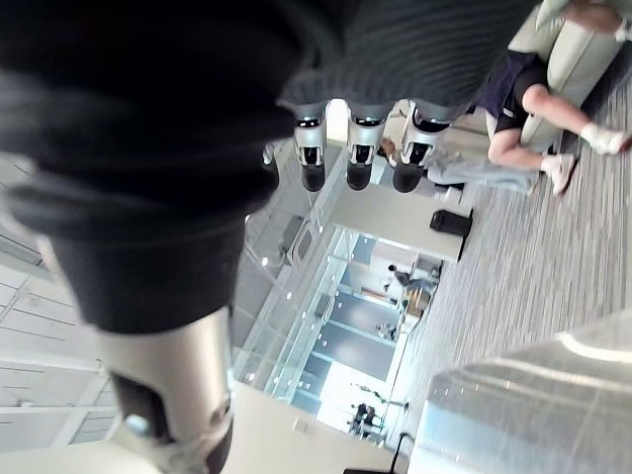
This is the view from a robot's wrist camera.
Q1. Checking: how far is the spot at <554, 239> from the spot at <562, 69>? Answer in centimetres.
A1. approx. 62.9 centimetres

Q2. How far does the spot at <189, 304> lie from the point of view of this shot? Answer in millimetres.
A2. approx. 62 millimetres

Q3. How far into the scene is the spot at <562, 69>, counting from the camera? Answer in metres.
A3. approx. 1.167 metres

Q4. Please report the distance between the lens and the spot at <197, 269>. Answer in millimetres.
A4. approx. 60 millimetres

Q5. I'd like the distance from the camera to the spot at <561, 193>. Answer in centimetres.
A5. approx. 131.3 centimetres

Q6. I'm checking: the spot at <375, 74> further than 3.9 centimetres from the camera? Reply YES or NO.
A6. YES

